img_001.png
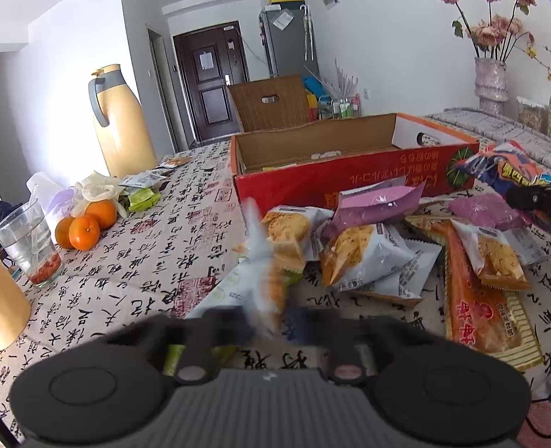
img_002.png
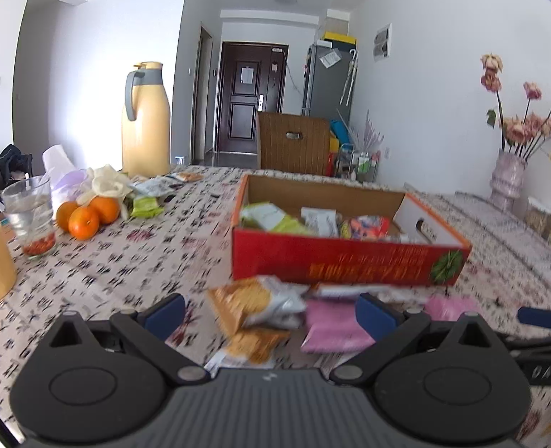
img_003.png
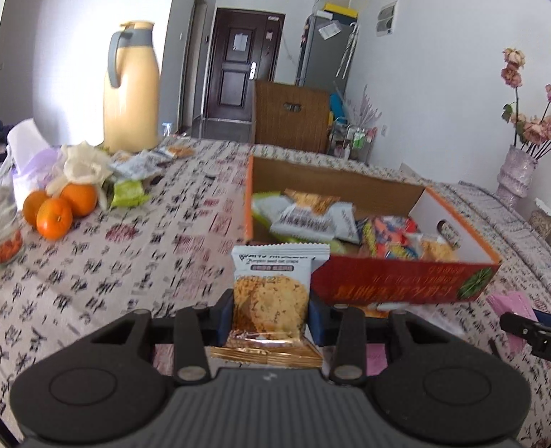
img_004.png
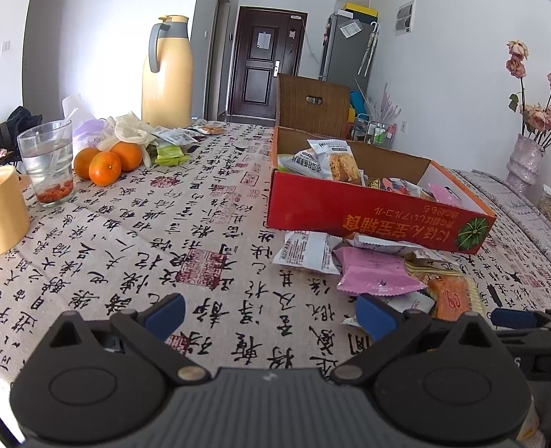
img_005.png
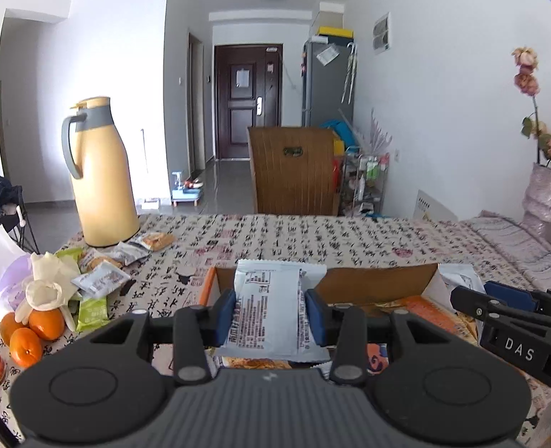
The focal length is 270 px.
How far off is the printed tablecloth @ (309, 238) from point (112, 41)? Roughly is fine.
2984mm
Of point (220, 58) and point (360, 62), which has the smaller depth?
point (360, 62)
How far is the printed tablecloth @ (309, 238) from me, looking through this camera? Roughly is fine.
562mm
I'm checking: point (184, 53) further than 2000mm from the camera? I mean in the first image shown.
yes
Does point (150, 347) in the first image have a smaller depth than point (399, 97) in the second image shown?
yes
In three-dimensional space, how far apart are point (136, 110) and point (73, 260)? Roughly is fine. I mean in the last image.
2533mm
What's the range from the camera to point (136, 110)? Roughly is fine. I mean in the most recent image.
2295mm
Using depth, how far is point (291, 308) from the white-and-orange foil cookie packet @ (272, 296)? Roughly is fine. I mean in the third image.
11mm
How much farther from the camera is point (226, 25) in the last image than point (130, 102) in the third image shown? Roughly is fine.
3199mm
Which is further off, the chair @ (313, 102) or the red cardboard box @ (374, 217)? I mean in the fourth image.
the chair
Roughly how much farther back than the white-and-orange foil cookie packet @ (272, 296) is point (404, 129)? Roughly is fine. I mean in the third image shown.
1516mm
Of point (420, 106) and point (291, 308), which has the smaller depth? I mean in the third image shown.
point (291, 308)
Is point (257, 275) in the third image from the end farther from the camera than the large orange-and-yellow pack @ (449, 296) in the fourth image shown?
no
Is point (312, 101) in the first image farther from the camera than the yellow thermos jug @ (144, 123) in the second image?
yes
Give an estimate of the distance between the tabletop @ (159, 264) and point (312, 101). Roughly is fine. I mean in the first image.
2635mm
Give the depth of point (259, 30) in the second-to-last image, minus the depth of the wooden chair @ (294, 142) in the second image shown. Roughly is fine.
2557mm
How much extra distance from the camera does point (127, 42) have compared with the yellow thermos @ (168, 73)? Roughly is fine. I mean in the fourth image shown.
1551mm
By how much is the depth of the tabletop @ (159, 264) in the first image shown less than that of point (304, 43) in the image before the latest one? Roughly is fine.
3707mm
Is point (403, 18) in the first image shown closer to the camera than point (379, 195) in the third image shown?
no
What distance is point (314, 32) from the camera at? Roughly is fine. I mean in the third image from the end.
2468mm
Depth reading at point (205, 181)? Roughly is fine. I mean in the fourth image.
391mm
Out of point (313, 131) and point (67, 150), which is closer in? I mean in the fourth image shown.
point (67, 150)
